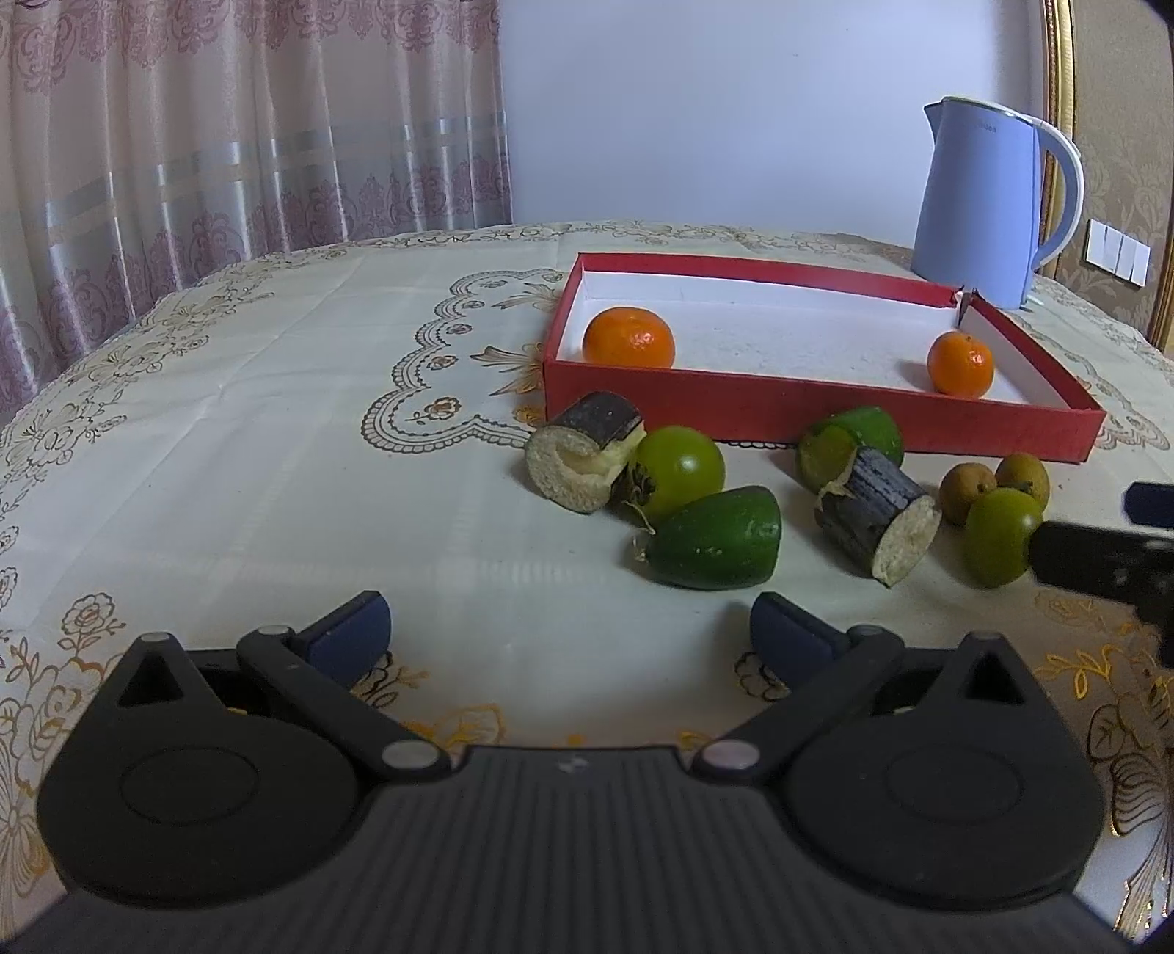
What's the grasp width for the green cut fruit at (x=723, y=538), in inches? 1.1 inches
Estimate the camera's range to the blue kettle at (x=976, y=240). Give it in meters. 0.420 meters
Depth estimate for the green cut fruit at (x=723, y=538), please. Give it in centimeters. 14.7 centimeters
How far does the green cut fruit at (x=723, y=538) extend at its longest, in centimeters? 4.0 centimeters
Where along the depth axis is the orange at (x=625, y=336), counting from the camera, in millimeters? 245 millimeters
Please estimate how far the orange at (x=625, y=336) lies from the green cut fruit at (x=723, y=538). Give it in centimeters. 12.6 centimeters
